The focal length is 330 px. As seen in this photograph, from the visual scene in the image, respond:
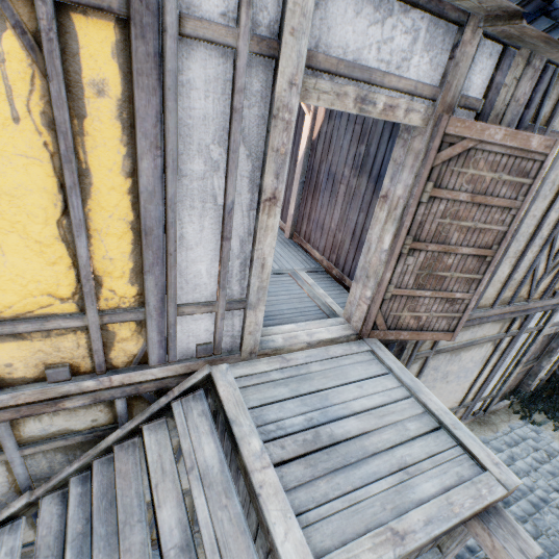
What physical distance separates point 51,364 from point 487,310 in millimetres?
5150

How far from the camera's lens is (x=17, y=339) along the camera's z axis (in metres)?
2.24

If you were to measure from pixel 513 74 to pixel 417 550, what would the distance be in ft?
12.1

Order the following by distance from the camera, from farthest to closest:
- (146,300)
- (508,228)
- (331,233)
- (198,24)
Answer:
(331,233), (508,228), (146,300), (198,24)

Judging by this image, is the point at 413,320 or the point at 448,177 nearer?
the point at 448,177

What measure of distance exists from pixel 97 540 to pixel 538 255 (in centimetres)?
578

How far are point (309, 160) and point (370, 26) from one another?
3435 millimetres

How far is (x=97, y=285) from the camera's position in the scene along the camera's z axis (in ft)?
7.49

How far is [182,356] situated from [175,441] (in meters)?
1.10

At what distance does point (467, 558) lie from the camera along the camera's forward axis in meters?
4.48

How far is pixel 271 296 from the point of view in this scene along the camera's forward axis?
14.4 ft

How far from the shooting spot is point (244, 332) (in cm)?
294

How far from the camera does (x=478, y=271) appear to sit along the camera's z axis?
3.41m

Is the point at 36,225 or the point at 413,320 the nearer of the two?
the point at 36,225

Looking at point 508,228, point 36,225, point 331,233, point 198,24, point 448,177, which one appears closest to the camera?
point 198,24

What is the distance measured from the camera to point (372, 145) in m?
4.28

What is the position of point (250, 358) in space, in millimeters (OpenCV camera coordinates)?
(-272, 758, 3126)

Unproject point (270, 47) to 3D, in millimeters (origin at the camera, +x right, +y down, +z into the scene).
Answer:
(-50, -1327, 2007)

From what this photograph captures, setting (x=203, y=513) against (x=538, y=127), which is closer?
(x=203, y=513)

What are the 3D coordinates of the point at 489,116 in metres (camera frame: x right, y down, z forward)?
(1.83, -1.41, 2.93)

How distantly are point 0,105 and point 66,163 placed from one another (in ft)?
1.09

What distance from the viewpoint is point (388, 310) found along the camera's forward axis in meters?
3.47

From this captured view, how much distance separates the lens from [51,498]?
268cm
